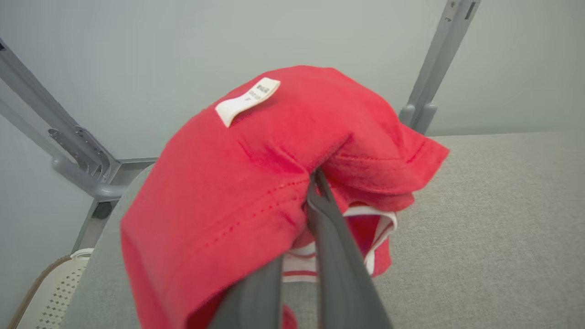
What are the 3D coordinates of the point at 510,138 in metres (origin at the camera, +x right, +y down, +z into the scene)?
(0.392, -0.035, 0.388)

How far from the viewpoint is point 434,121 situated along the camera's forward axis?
692mm

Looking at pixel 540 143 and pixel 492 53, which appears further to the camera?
pixel 492 53

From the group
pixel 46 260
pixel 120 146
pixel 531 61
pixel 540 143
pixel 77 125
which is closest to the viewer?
pixel 540 143

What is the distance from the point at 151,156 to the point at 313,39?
638 mm

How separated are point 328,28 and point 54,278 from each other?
813 mm

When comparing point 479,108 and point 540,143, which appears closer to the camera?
point 540,143

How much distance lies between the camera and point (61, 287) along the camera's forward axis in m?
0.466

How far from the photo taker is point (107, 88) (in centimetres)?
55.5

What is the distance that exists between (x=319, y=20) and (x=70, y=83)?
631 mm

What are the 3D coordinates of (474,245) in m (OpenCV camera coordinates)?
(0.211, 0.101, 0.252)

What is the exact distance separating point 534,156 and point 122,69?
0.848 metres

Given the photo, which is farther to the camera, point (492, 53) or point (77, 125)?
point (77, 125)

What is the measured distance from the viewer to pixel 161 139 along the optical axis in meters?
0.694

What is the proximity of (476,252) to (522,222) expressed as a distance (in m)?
0.085

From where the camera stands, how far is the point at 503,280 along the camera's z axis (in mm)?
226

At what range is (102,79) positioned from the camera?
536 mm

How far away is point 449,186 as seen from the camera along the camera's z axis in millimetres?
309

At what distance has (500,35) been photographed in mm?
494

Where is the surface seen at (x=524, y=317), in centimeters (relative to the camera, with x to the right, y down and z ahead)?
(22.9, 15.8, 20.3)

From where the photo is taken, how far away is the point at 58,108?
579 millimetres

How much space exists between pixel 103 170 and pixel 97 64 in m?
0.394

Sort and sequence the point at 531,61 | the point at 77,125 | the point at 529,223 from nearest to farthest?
the point at 529,223
the point at 531,61
the point at 77,125
